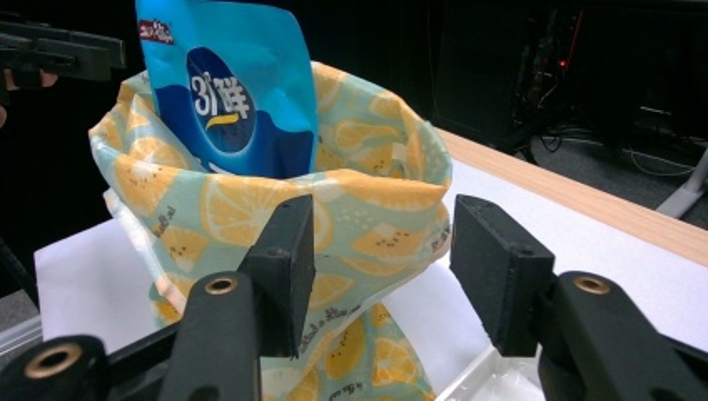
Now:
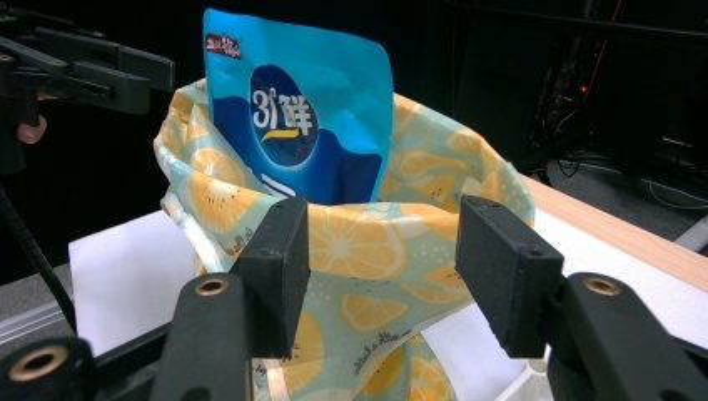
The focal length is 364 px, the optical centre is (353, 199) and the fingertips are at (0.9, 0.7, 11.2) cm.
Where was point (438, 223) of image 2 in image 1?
[353, 185]
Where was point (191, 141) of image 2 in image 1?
[131, 130]
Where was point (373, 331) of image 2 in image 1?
[319, 308]
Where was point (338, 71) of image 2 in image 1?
[261, 46]
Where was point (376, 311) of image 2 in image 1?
[320, 287]
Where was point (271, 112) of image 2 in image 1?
[210, 98]
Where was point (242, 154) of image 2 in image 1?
[188, 144]
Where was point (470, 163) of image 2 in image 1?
[399, 129]
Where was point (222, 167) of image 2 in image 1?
[164, 156]
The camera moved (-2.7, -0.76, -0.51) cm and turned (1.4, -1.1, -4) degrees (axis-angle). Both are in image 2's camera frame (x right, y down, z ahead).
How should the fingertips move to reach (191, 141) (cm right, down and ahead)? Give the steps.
In image 1: (131, 130)
Lens distortion: small
Corrected for the turn = (131, 130) rotated by (-1.4, 1.1, 4) degrees = (146, 125)
Parallax in x = 146 − 191 = -45 px
Pixels from centre = 146 − 353 = -207 px
Depth = (focal length × move right − pixels from centre × move ahead) ÷ parallax = (364 × (-2.7) − (-207) × (-0.51)) ÷ (-45) = (-982.8 − 105.57) ÷ (-45) = -1088.37 ÷ (-45) = 24.2 cm
Right of the camera = (x − centre x) × depth ÷ focal length = (191 − 353) × 24.2 ÷ 364 = -10.8 cm
Down from the camera = (y − centre y) × depth ÷ focal length = (141 − 199) × 24.2 ÷ 364 = -3.9 cm
Offset = (right, down, depth) − fingertips = (-10.8, -3.9, 24.2) − (0.9, 0.7, 11.2) = (-11.7, -4.6, 13.0) cm
Between the fingers? no
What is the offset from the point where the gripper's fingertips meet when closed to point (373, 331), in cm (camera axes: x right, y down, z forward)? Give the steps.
In image 1: (319, 308)
Lens distortion: small
Corrected for the turn = (319, 308) rotated by (-1.4, 1.1, 4) degrees = (318, 315)
Parallax in x = 318 − 373 = -55 px
Pixels from centre = 318 − 353 = -35 px
Depth = (focal length × move right − pixels from centre × move ahead) ÷ parallax = (364 × (-2.7) − (-35) × (-0.51)) ÷ (-55) = (-982.8 − 17.85) ÷ (-55) = -1000.65 ÷ (-55) = 18.2 cm
Right of the camera = (x − centre x) × depth ÷ focal length = (373 − 353) × 18.2 ÷ 364 = 1.0 cm
Down from the camera = (y − centre y) × depth ÷ focal length = (331 − 199) × 18.2 ÷ 364 = 6.6 cm
Offset = (right, down, depth) − fingertips = (1.0, 6.6, 18.2) − (0.9, 0.7, 11.2) = (0.1, 5.9, 7.0) cm
Between the fingers? no
